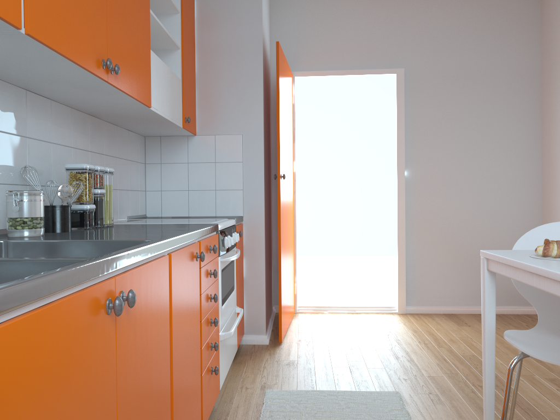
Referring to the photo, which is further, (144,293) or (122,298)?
(144,293)

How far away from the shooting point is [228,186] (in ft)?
10.7

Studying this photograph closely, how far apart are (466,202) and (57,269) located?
384 cm

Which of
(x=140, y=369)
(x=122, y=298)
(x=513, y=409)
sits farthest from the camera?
(x=513, y=409)

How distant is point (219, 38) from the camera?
327 cm

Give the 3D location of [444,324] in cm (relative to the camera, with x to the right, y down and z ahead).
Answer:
(138, 92, 373)

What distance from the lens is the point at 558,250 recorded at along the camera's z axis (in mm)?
1576

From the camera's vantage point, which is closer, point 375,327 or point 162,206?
point 162,206

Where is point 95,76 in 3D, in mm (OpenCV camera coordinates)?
(-595, -449, 1702)

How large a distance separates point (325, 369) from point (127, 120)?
5.84 ft

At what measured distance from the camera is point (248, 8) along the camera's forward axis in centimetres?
325

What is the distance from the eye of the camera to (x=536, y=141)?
4.01 meters

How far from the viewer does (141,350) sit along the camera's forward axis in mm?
1179

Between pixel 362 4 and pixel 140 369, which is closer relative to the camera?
pixel 140 369

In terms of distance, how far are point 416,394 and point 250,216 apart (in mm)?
1483

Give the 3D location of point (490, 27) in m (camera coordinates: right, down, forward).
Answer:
(1.87, -1.47, 4.02)

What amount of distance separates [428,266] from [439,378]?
5.21 feet

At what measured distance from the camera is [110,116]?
2.51m

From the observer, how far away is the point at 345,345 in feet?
10.5

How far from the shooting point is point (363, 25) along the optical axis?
4.10 m

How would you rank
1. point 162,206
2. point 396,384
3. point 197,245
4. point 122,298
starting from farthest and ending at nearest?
point 162,206 → point 396,384 → point 197,245 → point 122,298

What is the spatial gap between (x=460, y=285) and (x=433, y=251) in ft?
1.17

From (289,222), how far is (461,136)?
5.43ft
